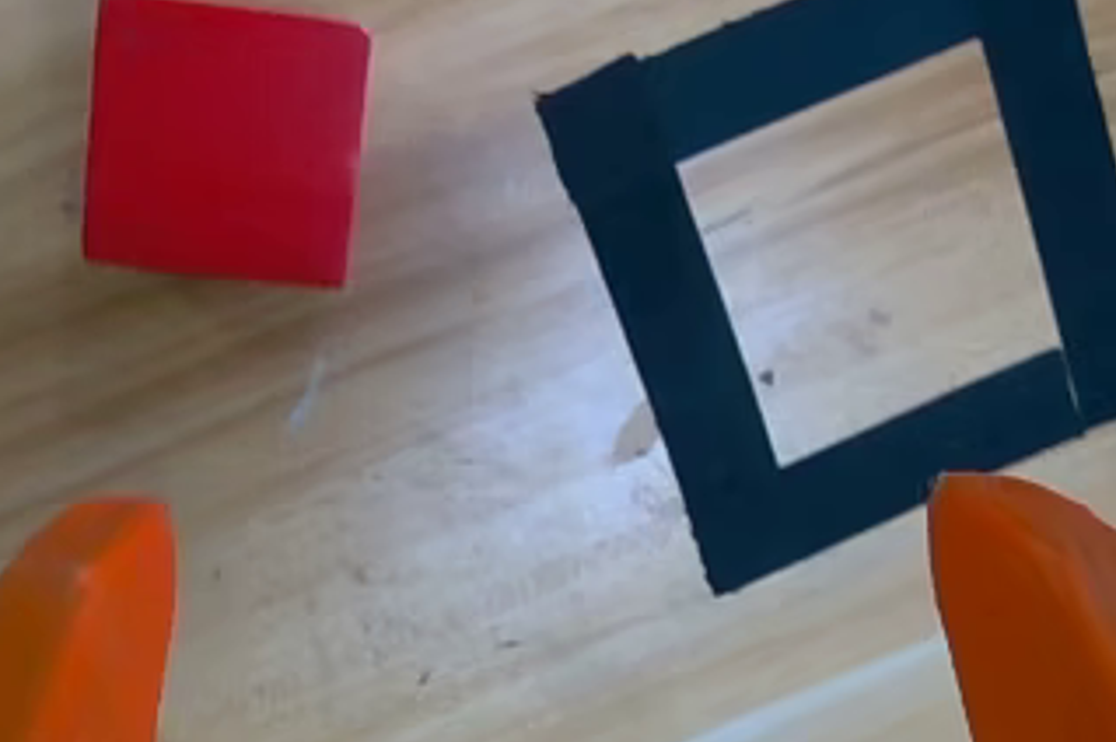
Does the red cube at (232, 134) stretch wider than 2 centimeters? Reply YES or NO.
YES
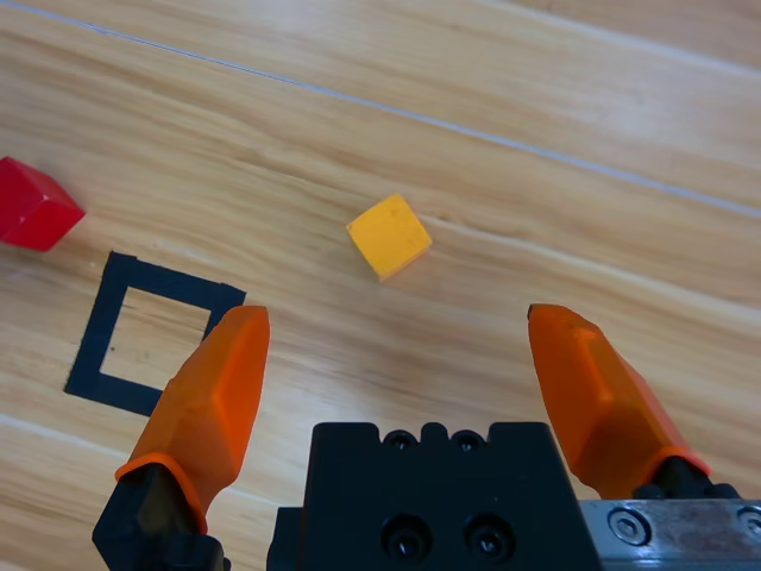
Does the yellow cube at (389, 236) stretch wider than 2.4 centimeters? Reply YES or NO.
YES
